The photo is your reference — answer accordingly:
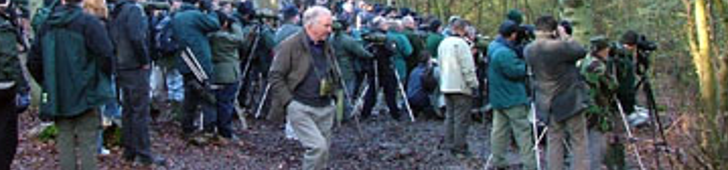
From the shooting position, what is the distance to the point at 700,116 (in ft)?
27.0

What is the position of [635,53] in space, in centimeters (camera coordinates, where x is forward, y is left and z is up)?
(959, -251, 29)

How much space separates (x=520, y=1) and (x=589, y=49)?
15.9 metres

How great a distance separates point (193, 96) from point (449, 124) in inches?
113

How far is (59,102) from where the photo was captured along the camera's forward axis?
6512 millimetres

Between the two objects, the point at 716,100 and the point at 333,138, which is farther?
the point at 333,138

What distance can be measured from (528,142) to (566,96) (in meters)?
1.48

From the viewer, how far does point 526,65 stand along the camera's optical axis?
393 inches

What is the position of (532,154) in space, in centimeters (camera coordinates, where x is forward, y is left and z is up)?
(1011, -164, -68)

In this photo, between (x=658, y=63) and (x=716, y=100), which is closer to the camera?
(x=716, y=100)

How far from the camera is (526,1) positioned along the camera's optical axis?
24.0 m

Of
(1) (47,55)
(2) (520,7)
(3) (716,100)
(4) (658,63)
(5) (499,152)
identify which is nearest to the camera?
(1) (47,55)

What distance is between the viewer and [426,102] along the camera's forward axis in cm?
1463

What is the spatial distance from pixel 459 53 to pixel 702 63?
10.6 ft

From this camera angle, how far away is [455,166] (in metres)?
10.5

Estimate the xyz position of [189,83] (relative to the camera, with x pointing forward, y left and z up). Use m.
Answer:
(10.71, 1.83, 0.01)

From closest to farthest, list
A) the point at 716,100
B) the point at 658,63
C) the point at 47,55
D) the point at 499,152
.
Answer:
the point at 47,55 → the point at 716,100 → the point at 499,152 → the point at 658,63

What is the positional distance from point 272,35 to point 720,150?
6.83m

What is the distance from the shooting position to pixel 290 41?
7.37 meters

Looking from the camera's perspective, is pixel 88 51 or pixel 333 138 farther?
pixel 333 138

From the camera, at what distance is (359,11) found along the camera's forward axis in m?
25.1

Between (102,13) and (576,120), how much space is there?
399 centimetres

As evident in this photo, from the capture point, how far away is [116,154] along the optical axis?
30.6 ft
